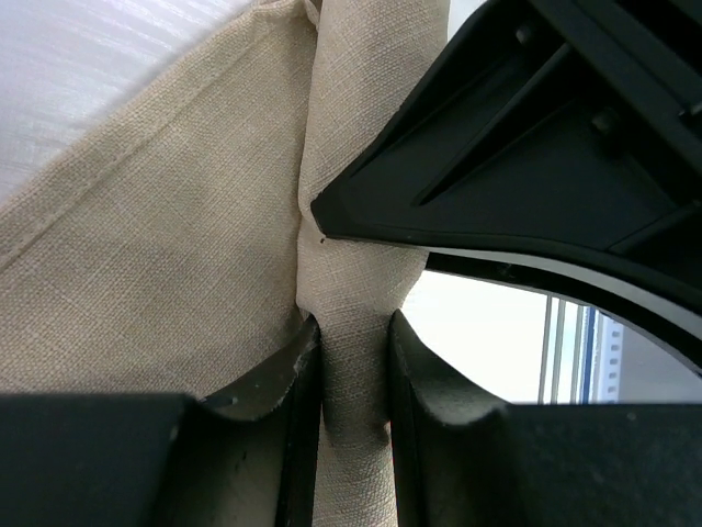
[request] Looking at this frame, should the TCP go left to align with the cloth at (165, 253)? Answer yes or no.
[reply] Yes.
